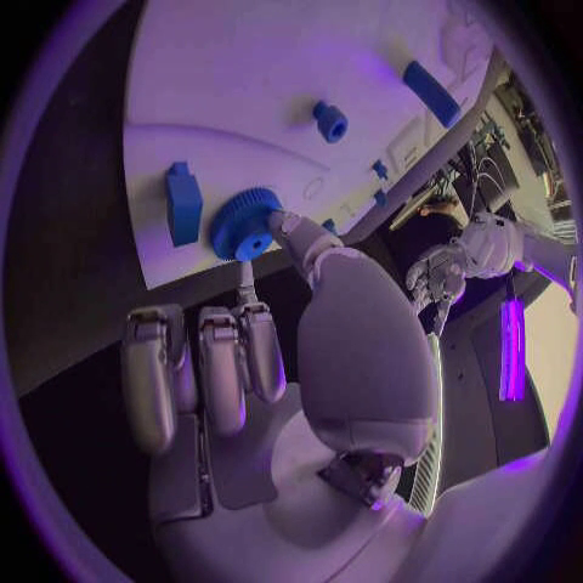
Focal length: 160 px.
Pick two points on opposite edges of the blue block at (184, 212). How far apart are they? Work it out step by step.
Real size ≈ 3.1 cm
Edges: (181, 161), (187, 244)
Size in pixels = √((187 − 181)² + (244 − 161)²) = 83 px
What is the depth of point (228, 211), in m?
0.096
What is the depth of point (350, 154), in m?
0.120
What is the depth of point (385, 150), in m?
0.140
